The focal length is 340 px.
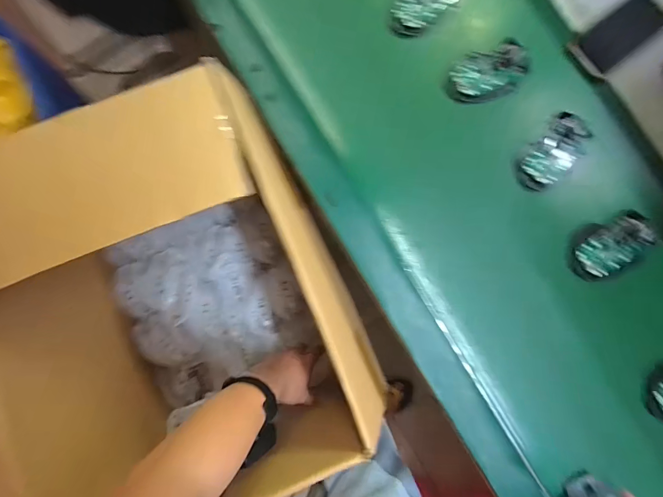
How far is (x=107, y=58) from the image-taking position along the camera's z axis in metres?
0.755

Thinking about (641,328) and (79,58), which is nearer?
(641,328)

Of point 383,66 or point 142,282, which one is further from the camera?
point 383,66

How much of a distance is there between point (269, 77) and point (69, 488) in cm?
55.6

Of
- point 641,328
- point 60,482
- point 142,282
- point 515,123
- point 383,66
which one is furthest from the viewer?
point 383,66

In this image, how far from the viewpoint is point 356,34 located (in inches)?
27.92

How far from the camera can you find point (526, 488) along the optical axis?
430 millimetres

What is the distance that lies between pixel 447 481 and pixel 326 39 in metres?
1.263

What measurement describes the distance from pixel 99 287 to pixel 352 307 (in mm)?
462

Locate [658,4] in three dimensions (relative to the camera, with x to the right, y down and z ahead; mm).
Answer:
(462, -345, 474)

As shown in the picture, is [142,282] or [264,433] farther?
[142,282]

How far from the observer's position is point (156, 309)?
63.8 cm

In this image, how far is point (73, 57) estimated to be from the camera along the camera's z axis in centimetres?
74.5

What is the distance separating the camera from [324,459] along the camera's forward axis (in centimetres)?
48.7

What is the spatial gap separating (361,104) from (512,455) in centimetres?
70.2

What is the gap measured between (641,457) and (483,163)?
489mm

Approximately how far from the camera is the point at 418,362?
17.05 inches

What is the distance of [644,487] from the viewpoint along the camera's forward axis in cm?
44.2

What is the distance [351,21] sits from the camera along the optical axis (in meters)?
0.703

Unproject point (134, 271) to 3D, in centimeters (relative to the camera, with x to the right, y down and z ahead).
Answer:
(-38.1, 4.5, 64.9)

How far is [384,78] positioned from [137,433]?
0.804 metres

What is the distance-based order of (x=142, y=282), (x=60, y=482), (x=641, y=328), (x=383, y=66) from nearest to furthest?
(x=60, y=482), (x=641, y=328), (x=142, y=282), (x=383, y=66)

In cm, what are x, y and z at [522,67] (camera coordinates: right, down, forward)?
(26.5, -25.0, 46.6)
